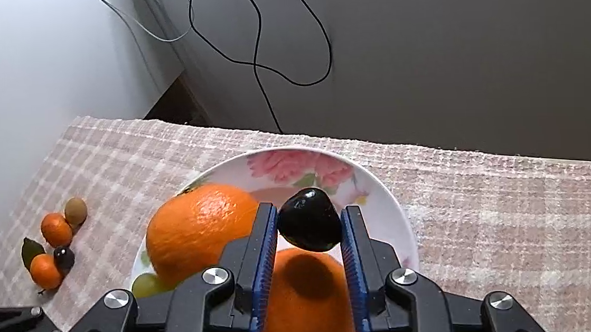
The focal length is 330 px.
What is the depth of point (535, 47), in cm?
38.1
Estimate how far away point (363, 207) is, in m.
0.18
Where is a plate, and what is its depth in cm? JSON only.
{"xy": [401, 216], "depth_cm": 16.0}
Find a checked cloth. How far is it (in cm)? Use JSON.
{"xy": [541, 237], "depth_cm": 15.1}
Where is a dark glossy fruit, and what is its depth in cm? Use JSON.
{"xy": [308, 225], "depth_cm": 11.3}
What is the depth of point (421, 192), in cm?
20.3
